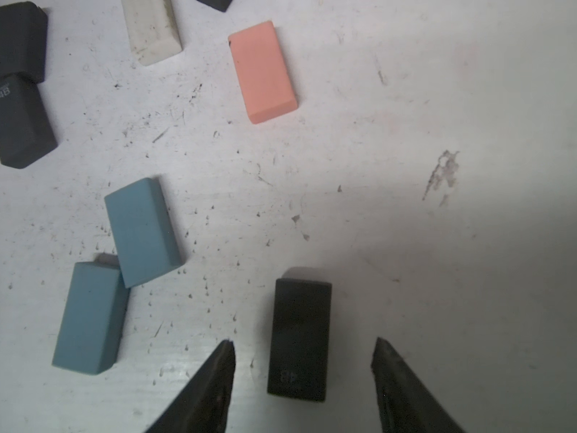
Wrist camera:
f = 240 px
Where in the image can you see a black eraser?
x=300, y=318
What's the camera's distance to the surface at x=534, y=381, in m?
0.095 m.
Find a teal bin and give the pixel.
I'd need a view that shows the teal bin, and this one doesn't.
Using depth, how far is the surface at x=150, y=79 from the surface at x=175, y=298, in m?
0.116 m.
